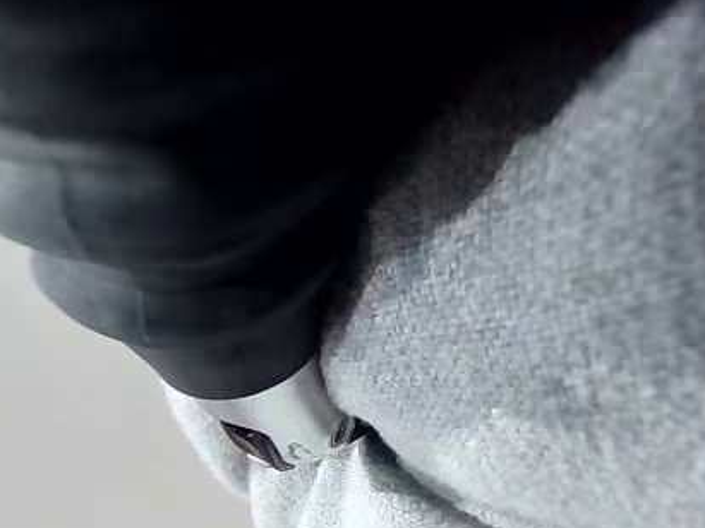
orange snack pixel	no orange snack in this image
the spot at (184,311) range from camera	7 cm
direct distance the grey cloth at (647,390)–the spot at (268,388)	5 cm
